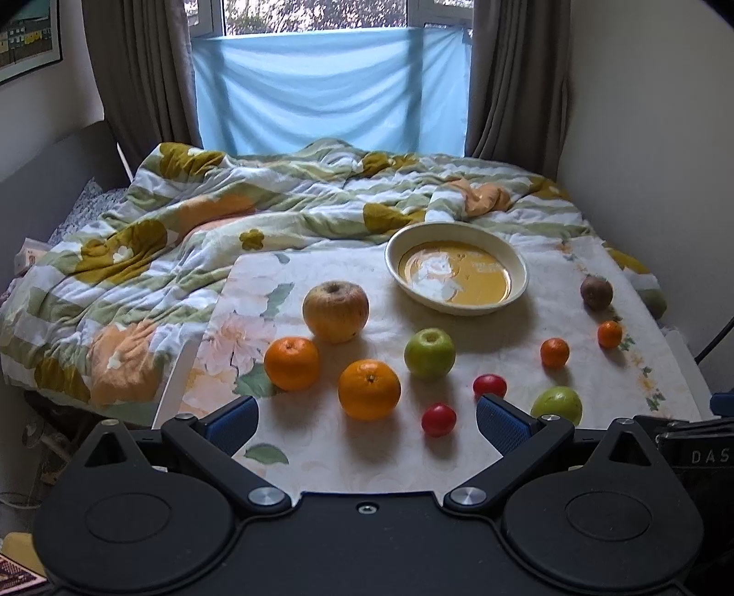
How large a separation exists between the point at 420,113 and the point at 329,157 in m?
0.58

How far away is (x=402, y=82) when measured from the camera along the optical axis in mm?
1300

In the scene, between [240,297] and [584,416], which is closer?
[584,416]

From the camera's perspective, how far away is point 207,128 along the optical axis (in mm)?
1355

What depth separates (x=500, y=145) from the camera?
135.2 centimetres

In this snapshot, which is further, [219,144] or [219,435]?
[219,144]

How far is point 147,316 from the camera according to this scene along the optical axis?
0.69 meters

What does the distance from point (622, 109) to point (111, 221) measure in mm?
1769

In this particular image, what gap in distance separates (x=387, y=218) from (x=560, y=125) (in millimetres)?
1052

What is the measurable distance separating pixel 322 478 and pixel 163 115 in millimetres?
1600

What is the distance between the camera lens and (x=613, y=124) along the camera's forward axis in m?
0.84

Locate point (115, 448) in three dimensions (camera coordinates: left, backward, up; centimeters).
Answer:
(7.3, -7.5, -3.7)

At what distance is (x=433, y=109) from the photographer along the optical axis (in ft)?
4.59

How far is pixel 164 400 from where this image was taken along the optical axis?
0.29 m

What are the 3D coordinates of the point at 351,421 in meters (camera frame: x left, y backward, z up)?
(0.015, -0.320, -0.097)

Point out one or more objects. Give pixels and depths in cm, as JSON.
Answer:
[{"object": "oranges", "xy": [369, 389], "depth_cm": 29.4}, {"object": "rumpled floral duvet", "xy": [193, 229], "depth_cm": 89.1}, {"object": "cream bowl", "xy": [456, 268], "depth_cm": 47.5}]

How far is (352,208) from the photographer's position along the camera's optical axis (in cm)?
88.5

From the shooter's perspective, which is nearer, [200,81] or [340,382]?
[340,382]
